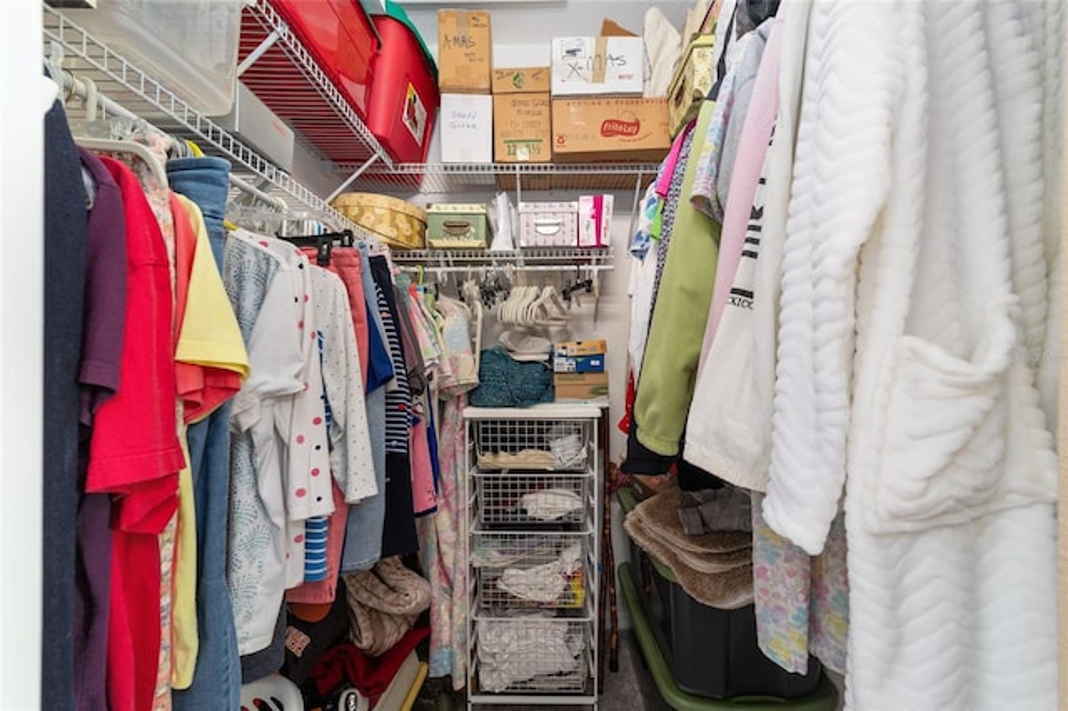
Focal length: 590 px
Determine the distance from the folded blanket at [690, 564] to the black plastic bin at [711, 640]. I need it in centimeters.
18.4 cm
Determine the distance from the spot at pixel [524, 386] to the spot at pixel [249, 436]. I need it in centimeters.
84.0 cm
Determine the distance from the spot at pixel [840, 90] to the spot at pixel [518, 519]. I need it in centimeters.
137.4 cm
The black plastic bin at [711, 640] or the spot at pixel [524, 386]: which one is farther away from the camera?
The spot at pixel [524, 386]
How far away does the folded blanket at [690, 564] sit from the point where this was shot in centimeters?
110.5 cm
How far away from the viewer does the spot at pixel [518, 519] sit in centimeters?
168.2 cm
